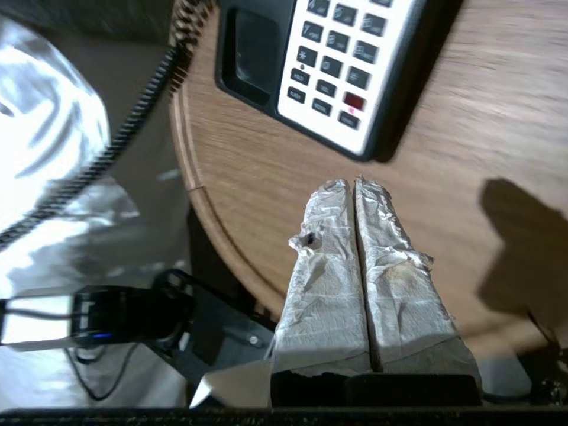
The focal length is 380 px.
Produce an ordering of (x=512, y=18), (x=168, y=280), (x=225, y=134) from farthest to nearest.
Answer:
(x=168, y=280)
(x=225, y=134)
(x=512, y=18)

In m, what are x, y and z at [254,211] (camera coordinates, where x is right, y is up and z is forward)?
(-0.026, 0.001, 0.349)

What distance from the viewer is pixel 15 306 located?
1.678 feet

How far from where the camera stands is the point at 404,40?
0.20 metres

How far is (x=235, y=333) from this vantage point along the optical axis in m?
0.60

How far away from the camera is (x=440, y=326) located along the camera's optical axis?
2.92 inches

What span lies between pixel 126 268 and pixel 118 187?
17.0 cm

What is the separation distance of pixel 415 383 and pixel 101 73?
2.244 feet

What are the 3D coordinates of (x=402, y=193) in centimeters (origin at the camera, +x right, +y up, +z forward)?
(8.3, 1.4, 26.0)

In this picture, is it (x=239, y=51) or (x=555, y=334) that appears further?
(x=239, y=51)

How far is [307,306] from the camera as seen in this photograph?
7.9 cm

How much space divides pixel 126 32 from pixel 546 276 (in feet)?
2.09

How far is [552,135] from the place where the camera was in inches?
7.78

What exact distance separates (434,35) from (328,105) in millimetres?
78

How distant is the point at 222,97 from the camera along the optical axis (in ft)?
1.15

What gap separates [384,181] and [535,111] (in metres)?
0.10

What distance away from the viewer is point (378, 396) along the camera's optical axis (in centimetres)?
6.1

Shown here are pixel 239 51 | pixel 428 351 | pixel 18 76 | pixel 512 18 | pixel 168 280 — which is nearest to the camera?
pixel 428 351

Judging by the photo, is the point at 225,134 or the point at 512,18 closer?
the point at 512,18

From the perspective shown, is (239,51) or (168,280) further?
(168,280)

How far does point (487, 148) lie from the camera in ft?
0.72

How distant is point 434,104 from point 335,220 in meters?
0.17

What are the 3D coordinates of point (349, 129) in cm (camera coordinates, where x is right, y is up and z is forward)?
(4.2, 5.3, 24.0)
